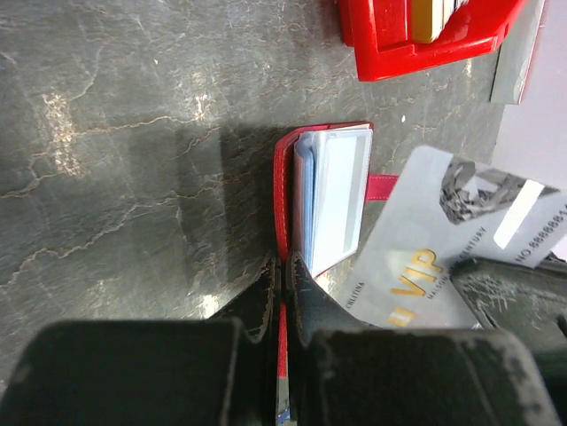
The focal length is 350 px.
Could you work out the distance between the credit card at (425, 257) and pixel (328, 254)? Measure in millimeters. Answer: 119mm
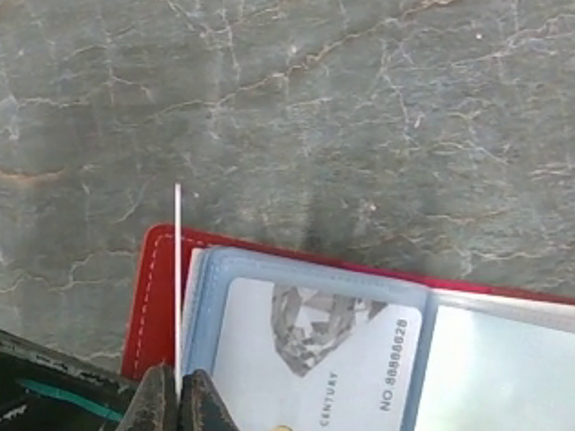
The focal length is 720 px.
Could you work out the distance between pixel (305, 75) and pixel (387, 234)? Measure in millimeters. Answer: 57mm
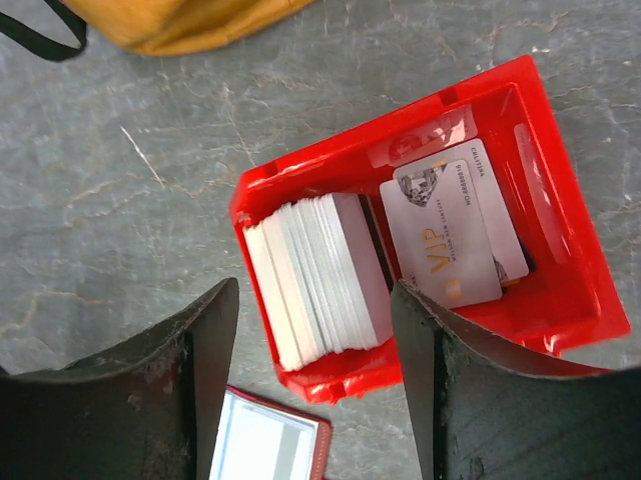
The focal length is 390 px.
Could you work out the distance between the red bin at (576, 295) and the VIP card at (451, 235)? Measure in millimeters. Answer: 79mm
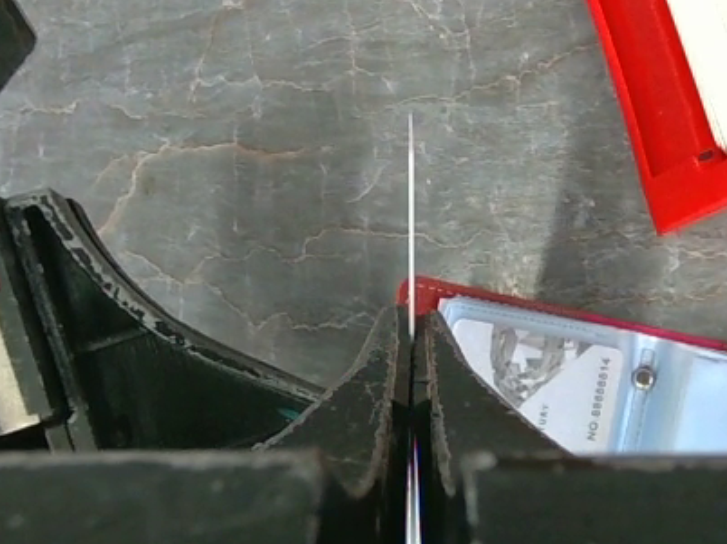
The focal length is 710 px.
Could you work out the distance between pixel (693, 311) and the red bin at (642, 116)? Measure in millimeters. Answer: 64mm
